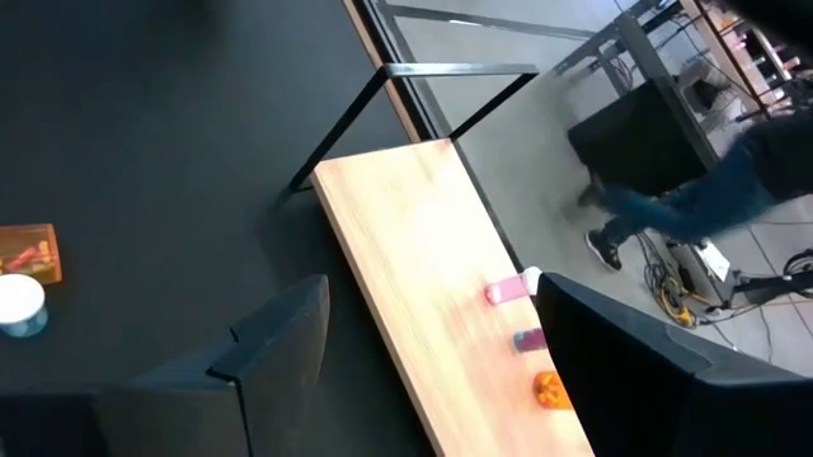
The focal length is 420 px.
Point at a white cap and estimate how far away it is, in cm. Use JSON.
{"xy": [20, 290], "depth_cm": 22.2}
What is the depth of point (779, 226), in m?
2.99
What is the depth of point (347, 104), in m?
0.50
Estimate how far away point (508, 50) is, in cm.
263.7
